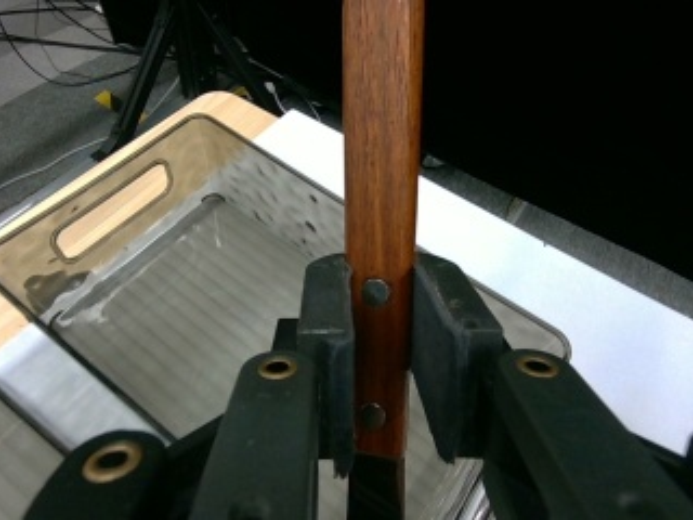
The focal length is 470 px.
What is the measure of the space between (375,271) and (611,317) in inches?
12.30

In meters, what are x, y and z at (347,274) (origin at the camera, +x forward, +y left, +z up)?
(0.087, 0.000, -0.003)

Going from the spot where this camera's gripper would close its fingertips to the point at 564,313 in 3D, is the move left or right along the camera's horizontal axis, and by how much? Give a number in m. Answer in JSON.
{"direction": "right", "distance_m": 0.146}

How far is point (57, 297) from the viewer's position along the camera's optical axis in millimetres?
288

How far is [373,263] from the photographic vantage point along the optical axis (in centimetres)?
8.6

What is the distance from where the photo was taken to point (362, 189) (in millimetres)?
83

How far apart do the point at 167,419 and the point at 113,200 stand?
140mm

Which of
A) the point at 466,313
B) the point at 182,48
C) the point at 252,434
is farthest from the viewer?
the point at 182,48

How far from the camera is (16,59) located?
57.55 inches

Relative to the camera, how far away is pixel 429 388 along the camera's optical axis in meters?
0.08

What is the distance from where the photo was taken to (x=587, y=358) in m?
0.32

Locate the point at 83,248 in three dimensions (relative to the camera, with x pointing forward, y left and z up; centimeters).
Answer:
(28.4, 16.1, 0.7)

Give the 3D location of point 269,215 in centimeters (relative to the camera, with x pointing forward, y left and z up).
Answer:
(33.5, 5.5, 3.2)

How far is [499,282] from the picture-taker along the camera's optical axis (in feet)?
1.13

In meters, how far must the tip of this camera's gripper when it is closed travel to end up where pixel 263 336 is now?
0.20

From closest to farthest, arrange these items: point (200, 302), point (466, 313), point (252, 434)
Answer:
point (252, 434)
point (466, 313)
point (200, 302)

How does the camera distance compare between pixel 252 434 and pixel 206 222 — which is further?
pixel 206 222

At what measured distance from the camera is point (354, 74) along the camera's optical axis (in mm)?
81

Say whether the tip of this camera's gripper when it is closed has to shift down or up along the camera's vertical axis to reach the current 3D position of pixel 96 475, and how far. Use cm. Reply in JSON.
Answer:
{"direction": "down", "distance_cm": 1.8}

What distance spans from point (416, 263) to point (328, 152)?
13.02 inches

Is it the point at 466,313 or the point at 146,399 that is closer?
the point at 466,313

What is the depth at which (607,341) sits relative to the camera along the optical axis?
0.33 metres

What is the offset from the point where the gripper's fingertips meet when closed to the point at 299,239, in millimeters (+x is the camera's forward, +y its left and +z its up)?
(218, 41, 22)

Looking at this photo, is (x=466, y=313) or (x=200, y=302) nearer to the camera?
(x=466, y=313)

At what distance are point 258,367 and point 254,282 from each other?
0.850 feet

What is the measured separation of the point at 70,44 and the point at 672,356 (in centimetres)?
182.7

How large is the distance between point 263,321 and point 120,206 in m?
0.12
